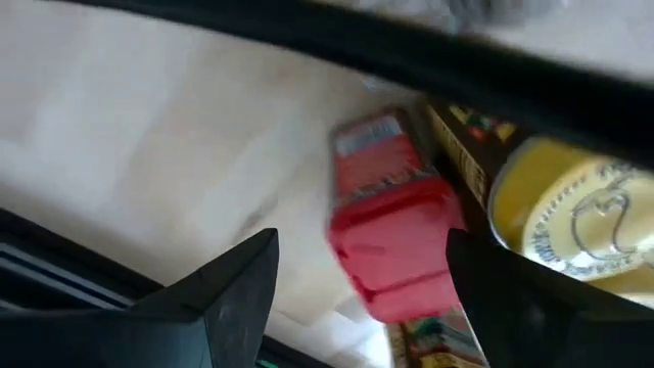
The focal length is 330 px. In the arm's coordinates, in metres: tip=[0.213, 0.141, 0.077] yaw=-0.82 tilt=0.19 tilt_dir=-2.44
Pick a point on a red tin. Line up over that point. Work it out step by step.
Red tin: at (393, 230)
Spot straight below the gripper: (363, 228)
Offset right in the picture ≈ 0.011 m
Offset up in the picture ≈ 0.000 m
Picture right, in the arm's axes = (cos(yaw), sin(yaw)) = (cos(-0.82), sin(-0.82)) = (0.682, -0.731)
Picture up, in the arm's axes = (-sin(yaw), cos(yaw)) = (0.731, 0.682)
Move = offset right × picture right + offset up × picture up = 0.011 × (0.682, -0.731) + 0.000 × (0.731, 0.682) = (0.008, -0.008) m
New position = tip + move = (0.213, 0.141) + (0.008, -0.008) = (0.221, 0.133) m
Length of the move = √(0.008² + (-0.008)²) = 0.011 m
Lined up already (within 0.02 m)? 0.011 < 0.02, so yes
